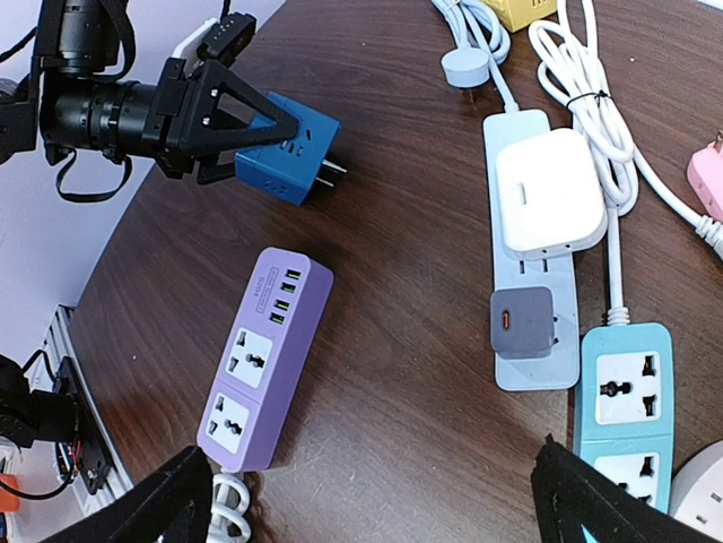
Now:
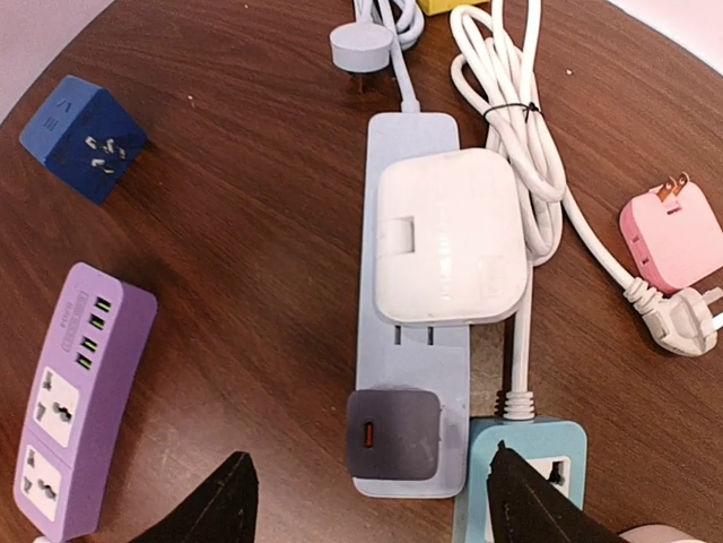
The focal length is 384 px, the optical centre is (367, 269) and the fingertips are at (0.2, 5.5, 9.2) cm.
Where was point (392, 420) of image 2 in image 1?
[521, 306]
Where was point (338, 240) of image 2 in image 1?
[472, 213]
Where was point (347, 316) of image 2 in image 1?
[484, 266]
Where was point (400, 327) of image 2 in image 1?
[523, 262]
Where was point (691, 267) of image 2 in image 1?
out of view
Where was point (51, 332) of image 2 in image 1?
[244, 301]
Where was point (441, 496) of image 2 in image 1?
[561, 386]
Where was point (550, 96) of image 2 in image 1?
[619, 82]
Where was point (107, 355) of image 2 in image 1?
[298, 310]
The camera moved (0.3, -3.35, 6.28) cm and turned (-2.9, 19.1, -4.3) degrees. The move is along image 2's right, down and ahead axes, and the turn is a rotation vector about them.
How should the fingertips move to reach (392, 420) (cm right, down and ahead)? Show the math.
Same point in image 1: (521, 306)
Lens distortion: small
Without the rotation = (521, 306) rotated by (2.9, -19.1, 4.3) degrees = (383, 290)
Shift in y = 290 - 420 = -130 px
Pixels from centre = 290 - 269 = 21 px
Depth = (focal length * move down - pixels from centre * move ahead) / shift = (384 * (-3.35) - 21 * 6.28) / (-130) = (-1286.4 - 131.88) / (-130) = -1418.28 / (-130) = 10.9 cm
Right of the camera: about 0.8 cm
Down from the camera: about 4.5 cm
Offset = (right, down, depth) - fingertips = (0.8, 4.5, 10.9) - (0.2, 5.5, 9.2) = (0.6, -1.0, 1.7) cm
Between the fingers? no
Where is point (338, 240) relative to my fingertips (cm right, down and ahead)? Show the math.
Same point in image 1: (472, 213)
Lens distortion: small
Without the rotation = (472, 213) rotated by (2.9, -19.1, 4.3) degrees = (346, 198)
Shift in y = 198 - 240 = -42 px
Pixels from centre = 198 - 269 = -71 px
Depth = (focal length * move down - pixels from centre * move ahead) / shift = (384 * (-3.35) - (-71) * 6.28) / (-42) = (-1286.4 - (-445.88)) / (-42) = -840.52 / (-42) = 20.0 cm
Right of the camera = (x - centre x) * depth / focal length = (338 - 367) * 20.0 / 384 = -1.5 cm
Down from the camera = (y - centre y) * depth / focal length = (240 - 269) * 20.0 / 384 = -1.5 cm
Offset = (right, down, depth) - fingertips = (-1.5, -1.5, 20.0) - (0.2, 5.5, 9.2) = (-1.7, -7.0, 10.8) cm
Between the fingers? no
